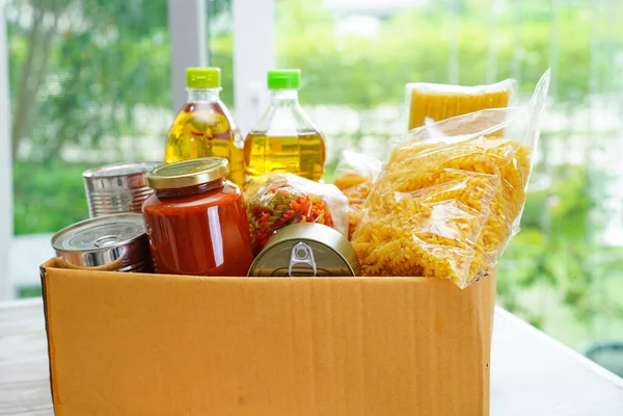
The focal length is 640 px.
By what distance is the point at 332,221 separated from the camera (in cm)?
70

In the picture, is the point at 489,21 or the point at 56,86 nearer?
the point at 56,86

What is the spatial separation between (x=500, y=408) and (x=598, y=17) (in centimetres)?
204

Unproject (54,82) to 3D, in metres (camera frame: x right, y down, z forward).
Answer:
(-0.76, -0.37, 1.90)

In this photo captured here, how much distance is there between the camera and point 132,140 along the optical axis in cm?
196

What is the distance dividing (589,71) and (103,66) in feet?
5.66

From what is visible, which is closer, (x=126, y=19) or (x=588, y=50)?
(x=126, y=19)

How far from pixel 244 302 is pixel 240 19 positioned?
3.93 feet

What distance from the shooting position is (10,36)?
6.15 ft

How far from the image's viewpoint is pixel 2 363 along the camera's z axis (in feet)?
2.58

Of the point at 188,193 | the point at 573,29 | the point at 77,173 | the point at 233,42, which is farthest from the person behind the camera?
the point at 573,29

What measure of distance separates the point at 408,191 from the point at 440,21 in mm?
2067

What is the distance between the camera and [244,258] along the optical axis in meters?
0.63

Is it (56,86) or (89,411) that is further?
(56,86)

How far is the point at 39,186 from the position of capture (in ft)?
6.54

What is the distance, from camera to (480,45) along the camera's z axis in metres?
2.50

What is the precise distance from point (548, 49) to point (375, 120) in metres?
0.72

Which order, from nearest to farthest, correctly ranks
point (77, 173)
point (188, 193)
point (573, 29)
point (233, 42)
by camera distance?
1. point (188, 193)
2. point (233, 42)
3. point (77, 173)
4. point (573, 29)

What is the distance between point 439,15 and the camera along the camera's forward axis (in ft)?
8.29

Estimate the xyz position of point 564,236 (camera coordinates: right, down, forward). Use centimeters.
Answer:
(99, 11, 249)

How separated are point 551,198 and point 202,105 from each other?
6.47ft

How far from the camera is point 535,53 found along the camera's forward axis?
2426mm

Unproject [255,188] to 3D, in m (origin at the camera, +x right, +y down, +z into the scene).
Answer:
(-0.06, -0.02, 0.72)
